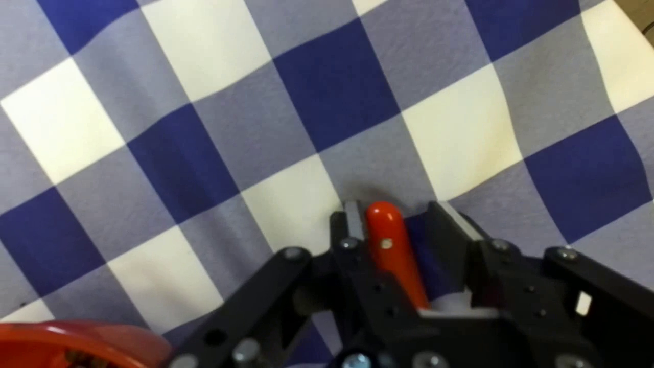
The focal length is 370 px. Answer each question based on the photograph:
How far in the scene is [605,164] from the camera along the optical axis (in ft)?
0.54

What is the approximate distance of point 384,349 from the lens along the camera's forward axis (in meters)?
0.08

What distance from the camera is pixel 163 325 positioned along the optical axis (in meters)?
0.19

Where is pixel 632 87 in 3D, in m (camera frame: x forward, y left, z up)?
(0.158, -0.129, 0.040)

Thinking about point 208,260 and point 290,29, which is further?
point 208,260

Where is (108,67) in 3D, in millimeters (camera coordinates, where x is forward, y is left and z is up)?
(164, 95, 51)

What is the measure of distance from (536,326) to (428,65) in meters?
0.11

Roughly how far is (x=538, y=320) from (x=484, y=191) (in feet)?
0.29

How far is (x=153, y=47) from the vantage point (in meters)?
0.16

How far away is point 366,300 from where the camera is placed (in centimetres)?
9.2

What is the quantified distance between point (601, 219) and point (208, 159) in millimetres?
179

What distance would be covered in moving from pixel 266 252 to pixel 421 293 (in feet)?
0.24

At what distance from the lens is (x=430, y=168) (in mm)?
167

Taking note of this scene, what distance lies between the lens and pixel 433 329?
80mm

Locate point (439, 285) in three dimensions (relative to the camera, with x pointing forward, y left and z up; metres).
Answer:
(0.177, -0.054, -0.048)

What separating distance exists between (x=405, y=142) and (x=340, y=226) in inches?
1.95

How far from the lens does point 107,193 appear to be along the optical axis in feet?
0.57

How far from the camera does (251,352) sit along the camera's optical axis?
0.08 metres

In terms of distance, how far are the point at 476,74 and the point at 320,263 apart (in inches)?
4.13
